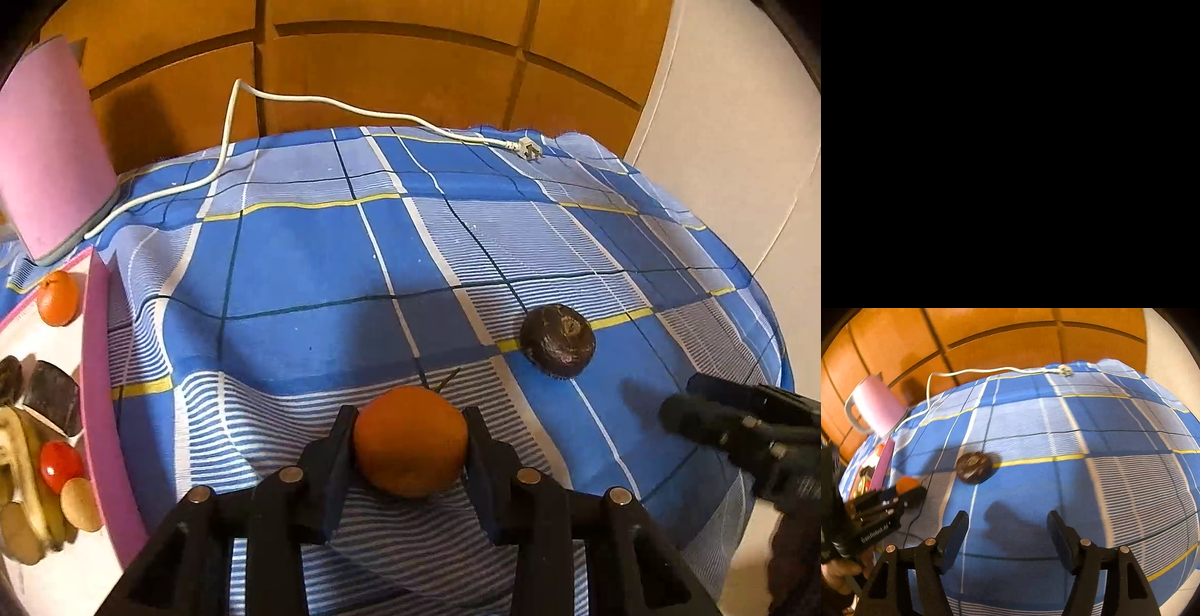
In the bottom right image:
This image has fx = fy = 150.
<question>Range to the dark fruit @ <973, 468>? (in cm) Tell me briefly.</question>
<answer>In camera coordinates, the dark fruit @ <973, 468> has a depth of 15.8 cm.</answer>
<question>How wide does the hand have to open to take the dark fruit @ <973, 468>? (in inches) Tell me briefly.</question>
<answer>A gripper closing on the dark fruit @ <973, 468> needs an opening of about 1.8 in.</answer>
